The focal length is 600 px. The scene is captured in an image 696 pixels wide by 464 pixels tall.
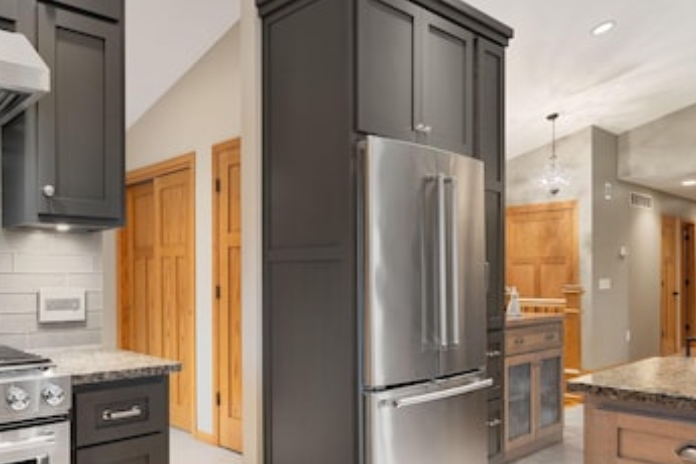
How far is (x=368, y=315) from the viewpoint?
8.68 ft

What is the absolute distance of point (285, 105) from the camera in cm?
309

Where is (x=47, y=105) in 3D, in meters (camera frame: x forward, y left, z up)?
(2.00, 1.03, 0.43)

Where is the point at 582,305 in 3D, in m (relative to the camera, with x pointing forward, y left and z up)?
(7.32, -2.68, -0.88)

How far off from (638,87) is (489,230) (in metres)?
4.08

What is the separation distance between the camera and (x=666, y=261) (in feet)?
33.0

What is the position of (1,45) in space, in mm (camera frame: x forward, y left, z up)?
(1719, 1022, 547)

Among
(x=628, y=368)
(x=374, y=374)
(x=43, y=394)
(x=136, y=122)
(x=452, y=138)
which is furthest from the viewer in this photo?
(x=136, y=122)

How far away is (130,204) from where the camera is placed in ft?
16.4

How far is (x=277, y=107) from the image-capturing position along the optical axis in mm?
3136

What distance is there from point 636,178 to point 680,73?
5.81 ft

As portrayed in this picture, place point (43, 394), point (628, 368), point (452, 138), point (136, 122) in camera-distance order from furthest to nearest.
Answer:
point (136, 122), point (452, 138), point (628, 368), point (43, 394)

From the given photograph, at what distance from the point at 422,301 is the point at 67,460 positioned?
1.71 meters

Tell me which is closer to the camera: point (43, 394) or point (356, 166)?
point (43, 394)

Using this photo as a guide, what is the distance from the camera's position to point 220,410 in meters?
4.15

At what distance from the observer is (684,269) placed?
1093cm

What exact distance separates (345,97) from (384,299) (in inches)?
36.1

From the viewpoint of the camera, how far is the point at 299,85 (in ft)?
9.90

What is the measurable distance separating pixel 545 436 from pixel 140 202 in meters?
3.61

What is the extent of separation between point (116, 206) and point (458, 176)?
5.53ft

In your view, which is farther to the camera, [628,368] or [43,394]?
[628,368]

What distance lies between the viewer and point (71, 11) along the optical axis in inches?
81.9

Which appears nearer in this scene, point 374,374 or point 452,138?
point 374,374
